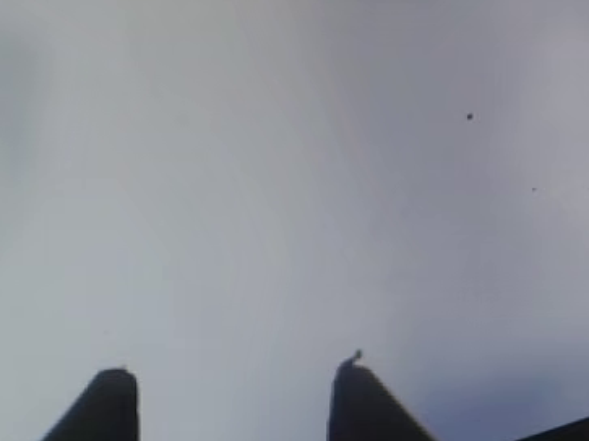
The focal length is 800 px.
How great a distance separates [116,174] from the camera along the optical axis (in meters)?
0.30

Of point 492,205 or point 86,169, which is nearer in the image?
point 86,169

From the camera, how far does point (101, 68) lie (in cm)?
28.9

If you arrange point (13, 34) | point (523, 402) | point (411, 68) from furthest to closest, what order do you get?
point (523, 402) → point (411, 68) → point (13, 34)

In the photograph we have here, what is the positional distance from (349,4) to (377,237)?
0.301 feet

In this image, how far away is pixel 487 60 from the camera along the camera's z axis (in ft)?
1.06

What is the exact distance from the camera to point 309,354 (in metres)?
0.32

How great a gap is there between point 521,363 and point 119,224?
0.584 feet

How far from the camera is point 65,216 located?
293mm

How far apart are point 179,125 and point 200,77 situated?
2.0 cm

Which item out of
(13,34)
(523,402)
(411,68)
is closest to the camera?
(13,34)

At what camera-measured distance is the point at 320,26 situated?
0.31 meters

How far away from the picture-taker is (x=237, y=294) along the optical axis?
1.027 ft

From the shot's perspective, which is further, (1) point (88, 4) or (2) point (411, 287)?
(2) point (411, 287)

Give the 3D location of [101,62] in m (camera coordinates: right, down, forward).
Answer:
(-0.071, -0.058, 0.289)

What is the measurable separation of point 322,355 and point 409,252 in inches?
2.16

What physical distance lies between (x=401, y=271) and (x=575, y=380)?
0.09 m

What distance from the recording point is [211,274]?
1.016 feet

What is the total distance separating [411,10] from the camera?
1.030 feet

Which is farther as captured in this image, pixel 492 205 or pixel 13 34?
pixel 492 205

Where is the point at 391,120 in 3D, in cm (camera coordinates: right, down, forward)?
(3.8, -3.9, 31.8)

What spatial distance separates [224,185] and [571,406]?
17.8 cm

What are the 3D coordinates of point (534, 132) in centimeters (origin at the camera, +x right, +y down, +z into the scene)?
(9.6, -3.6, 33.3)
